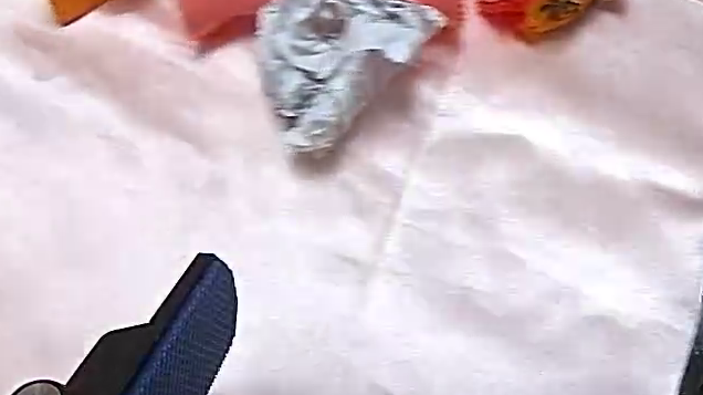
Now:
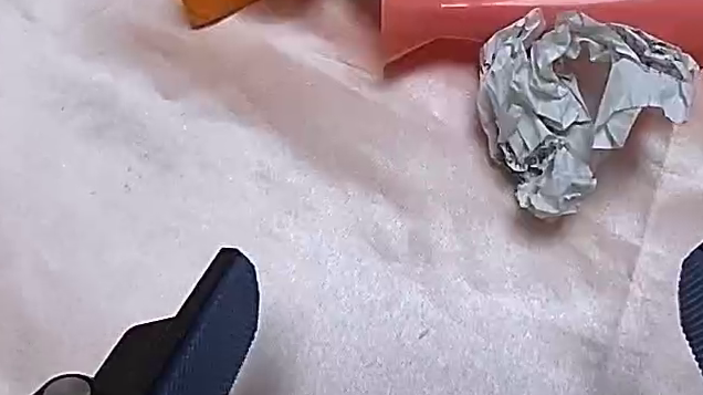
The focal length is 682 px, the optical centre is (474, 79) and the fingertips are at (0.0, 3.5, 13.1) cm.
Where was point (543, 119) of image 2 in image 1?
[302, 71]
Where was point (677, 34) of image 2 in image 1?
out of view
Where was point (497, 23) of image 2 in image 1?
out of view
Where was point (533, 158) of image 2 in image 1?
[299, 104]
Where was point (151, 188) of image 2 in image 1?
[25, 151]
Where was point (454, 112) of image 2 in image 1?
[252, 73]
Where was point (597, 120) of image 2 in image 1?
[339, 66]
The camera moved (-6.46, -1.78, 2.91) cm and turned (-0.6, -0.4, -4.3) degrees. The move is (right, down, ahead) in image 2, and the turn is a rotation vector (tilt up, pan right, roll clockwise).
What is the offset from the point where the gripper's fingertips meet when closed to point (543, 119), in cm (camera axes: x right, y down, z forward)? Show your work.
In image 1: (302, 71)
Lens distortion: small
Corrected for the turn = (302, 71) rotated by (0.6, 0.4, 4.3) degrees = (308, 51)
Disparity in x = 308 − 543 = -235 px
Pixels from centre = 308 − 474 = -166 px
Depth = (focal length × move right − pixels from centre × move ahead) / disparity = (682 × (-6.46) − (-166) × 2.91) / (-235) = (-4405.72 − (-483.06)) / (-235) = -3922.66 / (-235) = 16.7 cm
Right of the camera = (x − centre x) × depth / focal length = (543 − 474) × 16.7 / 682 = 1.7 cm
Down from the camera = (y − centre y) × depth / focal length = (119 − 79) × 16.7 / 682 = 1.0 cm
From the fingertips = (right, down, depth) − fingertips = (1.7, 1.0, 16.7) − (0.0, 3.5, 13.1) = (1.7, -2.5, 3.6) cm
Is that point where the fingertips would close? no
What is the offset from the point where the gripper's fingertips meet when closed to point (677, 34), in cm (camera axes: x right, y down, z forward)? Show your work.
In image 1: out of view, so can't triangulate
Estimated depth ≈ 17.7 cm
Right of the camera = (x − centre x) × depth / focal length = (677 − 474) × 17.7 / 682 = 5.3 cm
Down from the camera = (y − centre y) × depth / focal length = (34 − 79) × 17.7 / 682 = -1.2 cm
From the fingertips = (right, down, depth) − fingertips = (5.3, -1.2, 17.7) − (0.0, 3.5, 13.1) = (5.3, -4.7, 4.6) cm
Is that point where the fingertips would close? no
